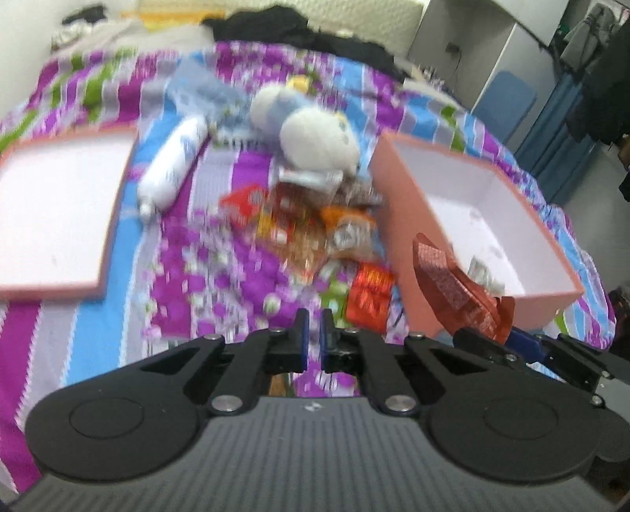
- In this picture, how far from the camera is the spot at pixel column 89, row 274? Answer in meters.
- The spot at pixel column 89, row 274 sits about 0.269 m away.
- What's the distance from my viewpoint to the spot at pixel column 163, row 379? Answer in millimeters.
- Its depth is about 64 mm.
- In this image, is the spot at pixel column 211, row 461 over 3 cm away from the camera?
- Yes
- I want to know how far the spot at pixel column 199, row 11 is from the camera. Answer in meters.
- Estimated at 1.228 m.
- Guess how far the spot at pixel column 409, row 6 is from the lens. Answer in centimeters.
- 139.2 cm or so.
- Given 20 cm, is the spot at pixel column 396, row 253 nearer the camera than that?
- No
